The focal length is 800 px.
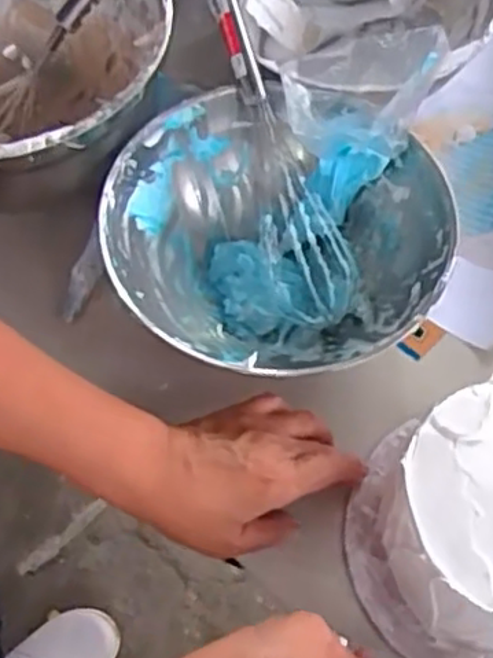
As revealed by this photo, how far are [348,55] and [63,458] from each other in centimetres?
36.0

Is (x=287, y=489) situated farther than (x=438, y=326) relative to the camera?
No

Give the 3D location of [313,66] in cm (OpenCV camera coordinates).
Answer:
(5.2, -19.8, 60.6)

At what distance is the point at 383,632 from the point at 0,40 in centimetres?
59.5

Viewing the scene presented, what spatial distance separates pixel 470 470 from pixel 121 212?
308 mm

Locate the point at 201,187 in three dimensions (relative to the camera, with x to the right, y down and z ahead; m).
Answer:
(-0.036, -0.114, 0.651)

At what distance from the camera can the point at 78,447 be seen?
17.87 inches

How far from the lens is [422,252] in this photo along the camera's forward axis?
0.597 meters

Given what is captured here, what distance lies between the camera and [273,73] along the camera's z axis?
2.040ft

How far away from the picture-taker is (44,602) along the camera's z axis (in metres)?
1.275

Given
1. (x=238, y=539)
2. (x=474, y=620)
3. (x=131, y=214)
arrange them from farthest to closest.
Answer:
(x=131, y=214) → (x=238, y=539) → (x=474, y=620)

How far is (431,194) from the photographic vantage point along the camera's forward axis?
593mm

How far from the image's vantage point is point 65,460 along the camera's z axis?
0.458 metres

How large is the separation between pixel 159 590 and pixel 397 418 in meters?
0.819

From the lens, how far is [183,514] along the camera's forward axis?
0.481m

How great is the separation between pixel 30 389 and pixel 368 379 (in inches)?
10.34

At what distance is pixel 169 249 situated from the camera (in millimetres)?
639

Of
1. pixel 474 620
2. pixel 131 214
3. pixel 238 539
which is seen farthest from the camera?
pixel 131 214

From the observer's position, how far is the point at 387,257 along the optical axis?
0.629 metres

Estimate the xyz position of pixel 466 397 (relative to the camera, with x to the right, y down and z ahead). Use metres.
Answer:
(0.142, 0.044, 0.509)

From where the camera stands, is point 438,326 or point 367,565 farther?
point 438,326

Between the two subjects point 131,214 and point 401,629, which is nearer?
point 401,629

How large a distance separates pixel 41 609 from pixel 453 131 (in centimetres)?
97.2
